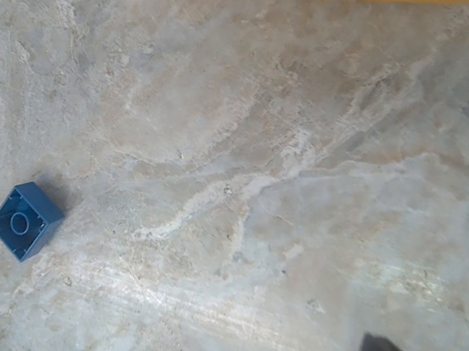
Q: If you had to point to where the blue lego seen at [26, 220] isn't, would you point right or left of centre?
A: Right.
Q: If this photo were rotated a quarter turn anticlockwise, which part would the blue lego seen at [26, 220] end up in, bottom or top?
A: Bottom.
